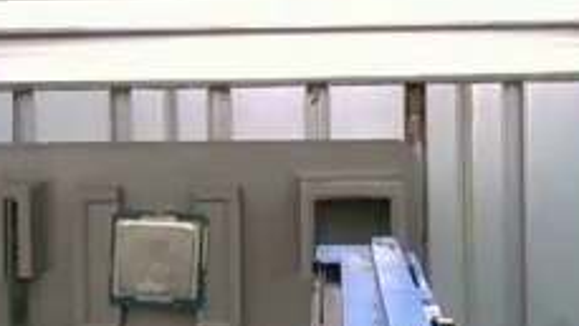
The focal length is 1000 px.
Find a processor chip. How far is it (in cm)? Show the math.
Pixel: (160, 251)
Edges: (115, 258), (203, 262)
Apparent size = sqrt((203 - 115)^2 + (262 - 258)^2) = 88 px
Physical size ≈ 3.4 cm
Distance from the camera = focal length * physical size / apparent size = 1000 * 3.4 / 88 = 38.6 cm
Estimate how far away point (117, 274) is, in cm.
38.8
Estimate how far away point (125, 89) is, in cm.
40.9
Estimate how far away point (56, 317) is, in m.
0.396
